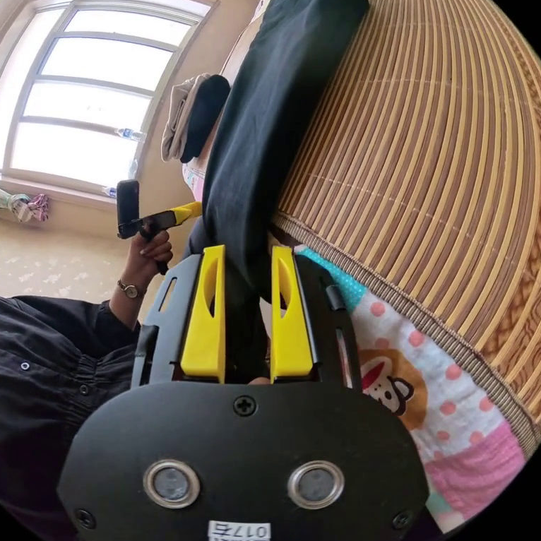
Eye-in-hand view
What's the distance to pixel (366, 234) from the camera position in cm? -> Around 11.9 cm
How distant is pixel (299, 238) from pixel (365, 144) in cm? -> Around 8.9 cm
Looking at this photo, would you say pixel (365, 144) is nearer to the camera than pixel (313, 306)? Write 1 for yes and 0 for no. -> 0
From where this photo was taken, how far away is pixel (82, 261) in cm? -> Around 94.5 cm
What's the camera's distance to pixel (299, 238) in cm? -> Around 15.7 cm
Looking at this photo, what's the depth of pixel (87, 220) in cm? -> Around 112.7 cm
